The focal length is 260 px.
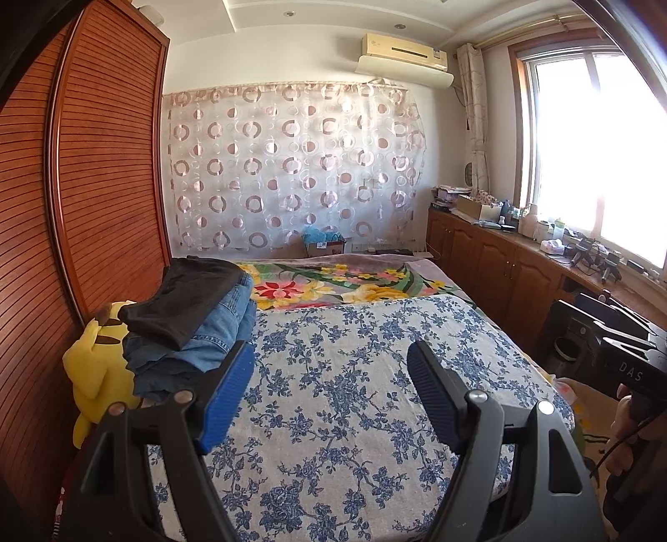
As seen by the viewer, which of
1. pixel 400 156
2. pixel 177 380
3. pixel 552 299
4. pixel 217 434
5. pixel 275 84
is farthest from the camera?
pixel 400 156

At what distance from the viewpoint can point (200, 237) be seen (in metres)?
2.058

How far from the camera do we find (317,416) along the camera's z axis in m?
0.315

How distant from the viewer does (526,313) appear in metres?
1.218

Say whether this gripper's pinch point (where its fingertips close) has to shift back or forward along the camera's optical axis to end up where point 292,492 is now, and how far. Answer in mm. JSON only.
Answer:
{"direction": "forward", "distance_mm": 78}

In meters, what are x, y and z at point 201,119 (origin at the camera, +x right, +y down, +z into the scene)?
(-1.097, -1.324, 1.654)

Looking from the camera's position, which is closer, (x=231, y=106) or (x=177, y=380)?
(x=177, y=380)

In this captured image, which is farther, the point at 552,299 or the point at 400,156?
the point at 400,156

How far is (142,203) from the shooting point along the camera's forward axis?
902mm

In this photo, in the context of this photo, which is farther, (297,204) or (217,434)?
(297,204)

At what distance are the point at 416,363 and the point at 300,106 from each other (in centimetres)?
222.3

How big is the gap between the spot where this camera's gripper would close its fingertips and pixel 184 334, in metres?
0.244

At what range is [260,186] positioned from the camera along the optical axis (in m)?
1.988

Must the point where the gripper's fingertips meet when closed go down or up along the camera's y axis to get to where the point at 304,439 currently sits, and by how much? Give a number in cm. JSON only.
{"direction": "down", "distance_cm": 17.3}

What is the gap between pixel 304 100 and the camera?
5.749 ft

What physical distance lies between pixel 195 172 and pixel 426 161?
2.069m

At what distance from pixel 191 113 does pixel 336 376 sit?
230.8 centimetres

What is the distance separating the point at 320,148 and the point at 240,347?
2.145 metres

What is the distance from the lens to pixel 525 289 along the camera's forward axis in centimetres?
122.3

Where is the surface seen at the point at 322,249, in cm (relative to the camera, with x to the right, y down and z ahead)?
(-7.7, -21.6, 205.6)

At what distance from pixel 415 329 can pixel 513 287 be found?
4.232ft

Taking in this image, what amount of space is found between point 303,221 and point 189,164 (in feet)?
3.774

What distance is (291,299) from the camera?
1.157 m

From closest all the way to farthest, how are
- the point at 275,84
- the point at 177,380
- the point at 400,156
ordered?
the point at 177,380, the point at 275,84, the point at 400,156

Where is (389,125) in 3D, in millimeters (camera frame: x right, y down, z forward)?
(506, -1323, 1922)

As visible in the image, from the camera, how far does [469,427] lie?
0.061 meters

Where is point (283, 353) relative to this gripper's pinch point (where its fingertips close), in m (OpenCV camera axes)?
(-0.086, 0.101, 0.306)
